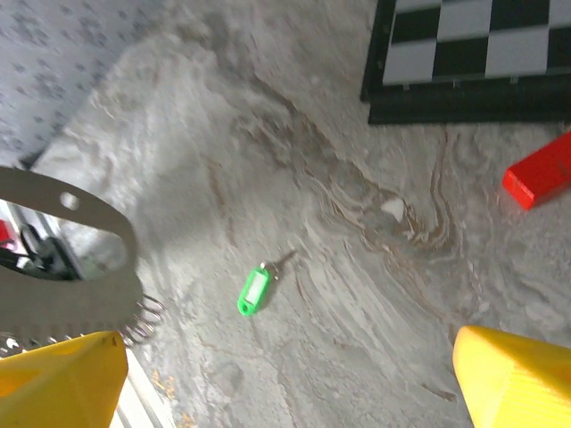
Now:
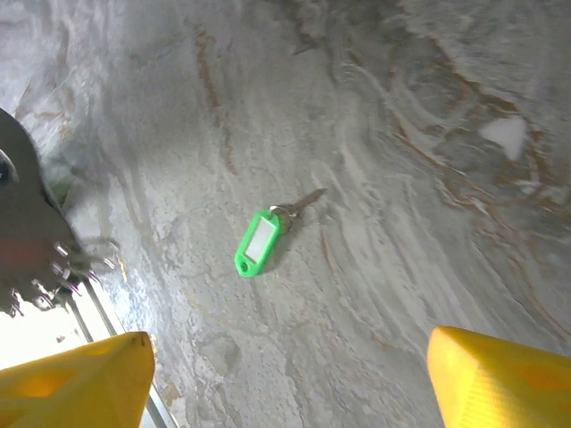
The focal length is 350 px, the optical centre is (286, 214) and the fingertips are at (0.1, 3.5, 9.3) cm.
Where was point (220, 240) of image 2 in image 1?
[226, 293]
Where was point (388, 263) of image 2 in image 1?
[339, 290]
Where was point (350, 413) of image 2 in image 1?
[325, 401]
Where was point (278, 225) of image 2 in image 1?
[267, 275]
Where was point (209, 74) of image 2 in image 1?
[217, 186]
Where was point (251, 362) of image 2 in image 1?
[251, 380]
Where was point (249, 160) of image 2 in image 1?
[246, 237]
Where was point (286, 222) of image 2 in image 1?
[273, 273]
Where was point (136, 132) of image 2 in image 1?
[163, 226]
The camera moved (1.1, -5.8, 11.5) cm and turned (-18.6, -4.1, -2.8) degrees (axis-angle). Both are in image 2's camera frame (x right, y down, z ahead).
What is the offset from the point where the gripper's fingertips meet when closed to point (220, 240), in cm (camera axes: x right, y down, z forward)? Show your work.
Match in image 1: (226, 293)
Lens distortion: small
Without the rotation = (226, 293) rotated by (18.6, 4.1, 2.8) degrees = (252, 175)
Parallax in y = 175 − 240 = -65 px
Pixels from centre = 175 − 214 = -39 px
Depth = (focal length × move down − pixels from centre × move ahead) ÷ parallax = (350 × (-5.8) − (-39) × 11.5) ÷ (-65) = (-2030 − (-448.5)) ÷ (-65) = -1581.5 ÷ (-65) = 24.3 cm
Right of the camera = (x − centre x) × depth ÷ focal length = (220 − 286) × 24.3 ÷ 350 = -4.6 cm
Down from the camera = (y − centre y) × depth ÷ focal length = (240 − 214) × 24.3 ÷ 350 = 1.8 cm
From the fingertips = (right, down, depth) − fingertips = (-4.6, 1.8, 24.3) − (0.1, 3.5, 9.3) = (-4.7, -1.7, 15.0) cm
Between the fingers? no
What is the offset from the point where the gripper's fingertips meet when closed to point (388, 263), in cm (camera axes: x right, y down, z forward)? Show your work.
Match in image 1: (339, 290)
Lens distortion: small
Without the rotation = (339, 290) rotated by (18.6, 4.1, 2.8) degrees = (363, 178)
Parallax in y = 178 − 263 = -85 px
Pixels from centre = 178 − 214 = -36 px
Depth = (focal length × move down − pixels from centre × move ahead) ÷ parallax = (350 × (-5.8) − (-36) × 11.5) ÷ (-85) = (-2030 − (-414)) ÷ (-85) = -1616 ÷ (-85) = 19.0 cm
Right of the camera = (x − centre x) × depth ÷ focal length = (388 − 286) × 19.0 ÷ 350 = 5.5 cm
Down from the camera = (y − centre y) × depth ÷ focal length = (263 − 214) × 19.0 ÷ 350 = 2.7 cm
From the fingertips = (right, down, depth) − fingertips = (5.5, 2.7, 19.0) − (0.1, 3.5, 9.3) = (5.4, -0.8, 9.7) cm
Between the fingers? no
